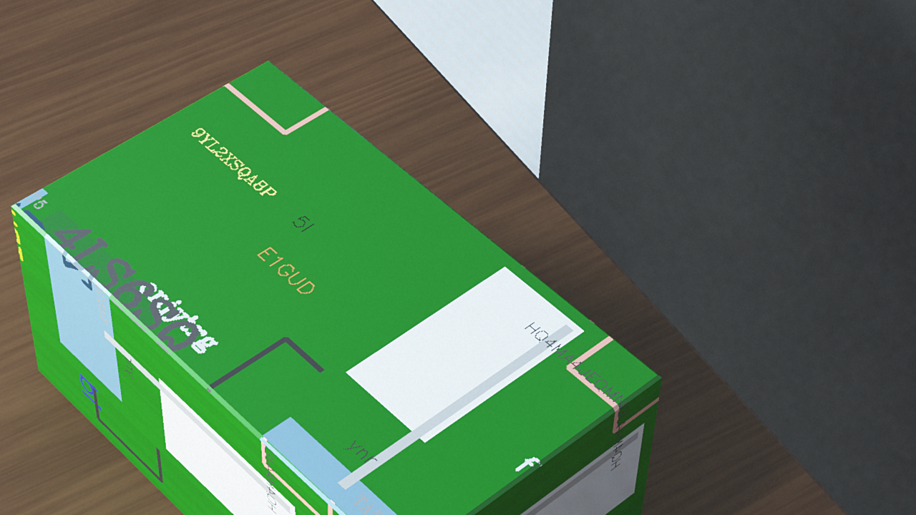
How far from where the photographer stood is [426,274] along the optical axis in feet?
1.71

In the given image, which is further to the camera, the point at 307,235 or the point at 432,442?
the point at 307,235

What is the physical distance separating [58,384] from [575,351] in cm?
14.5

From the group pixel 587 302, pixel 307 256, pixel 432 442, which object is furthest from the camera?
pixel 587 302

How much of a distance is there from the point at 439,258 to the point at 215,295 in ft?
0.17

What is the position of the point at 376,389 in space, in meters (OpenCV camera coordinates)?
(-0.018, 0.029, 0.497)

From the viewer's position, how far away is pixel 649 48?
1.24 metres

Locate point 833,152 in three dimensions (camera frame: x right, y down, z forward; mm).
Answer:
(187, -52, 1119)

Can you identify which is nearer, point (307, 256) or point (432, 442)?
point (432, 442)

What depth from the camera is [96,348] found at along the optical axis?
21.16 inches

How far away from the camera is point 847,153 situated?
1108 mm

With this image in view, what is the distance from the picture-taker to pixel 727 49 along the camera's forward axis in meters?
1.17

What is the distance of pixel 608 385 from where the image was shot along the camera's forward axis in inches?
19.70

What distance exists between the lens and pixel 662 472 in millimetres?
563

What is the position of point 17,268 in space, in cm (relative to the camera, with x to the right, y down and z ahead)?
(-11.9, 0.3, 60.3)

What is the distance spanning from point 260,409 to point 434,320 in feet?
0.15

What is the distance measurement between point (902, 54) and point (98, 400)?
58.1 centimetres

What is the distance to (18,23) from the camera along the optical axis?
2.198ft

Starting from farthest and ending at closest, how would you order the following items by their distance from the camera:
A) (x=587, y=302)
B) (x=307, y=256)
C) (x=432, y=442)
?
(x=587, y=302), (x=307, y=256), (x=432, y=442)

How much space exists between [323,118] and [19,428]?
110 millimetres

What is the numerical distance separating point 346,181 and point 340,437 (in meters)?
0.08

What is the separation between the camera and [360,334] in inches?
20.01

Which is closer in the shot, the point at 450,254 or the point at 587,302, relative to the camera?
the point at 450,254
